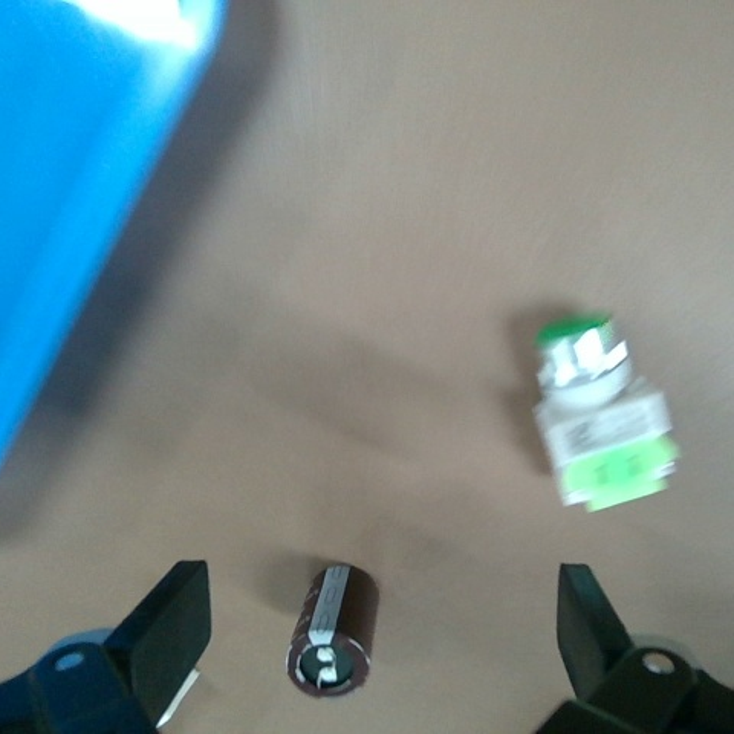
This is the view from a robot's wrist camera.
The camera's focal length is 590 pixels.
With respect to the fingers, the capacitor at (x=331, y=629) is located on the left.
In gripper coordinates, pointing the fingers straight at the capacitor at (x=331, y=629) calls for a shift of 21 millimeters to the left and 31 millimeters down.
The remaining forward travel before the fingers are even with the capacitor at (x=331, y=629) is 40 millimeters.
